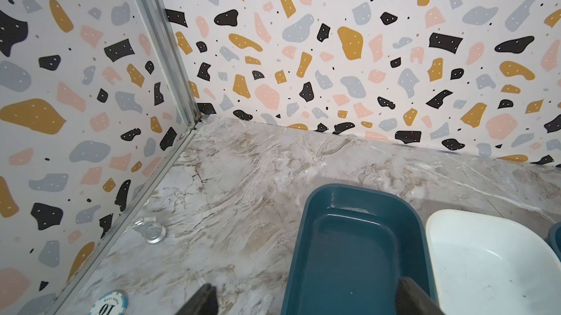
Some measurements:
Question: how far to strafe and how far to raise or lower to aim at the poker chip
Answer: Left 0.245 m / down 0.199 m.

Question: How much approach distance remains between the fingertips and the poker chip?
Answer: 0.118 m.

